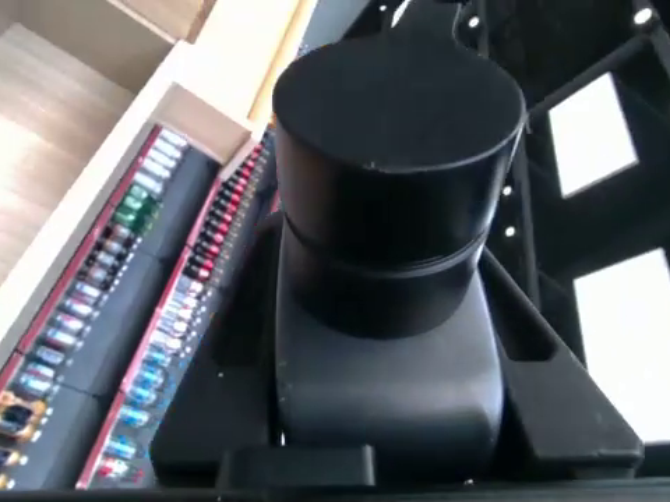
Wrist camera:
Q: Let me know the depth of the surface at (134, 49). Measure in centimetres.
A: about 75.3 centimetres
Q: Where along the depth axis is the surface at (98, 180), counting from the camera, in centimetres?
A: about 53.4 centimetres
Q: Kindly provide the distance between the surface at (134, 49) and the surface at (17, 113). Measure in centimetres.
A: about 21.2 centimetres
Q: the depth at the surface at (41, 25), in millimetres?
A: about 737 millimetres
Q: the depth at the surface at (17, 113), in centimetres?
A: about 67.7 centimetres
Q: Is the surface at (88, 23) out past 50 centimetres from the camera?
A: yes
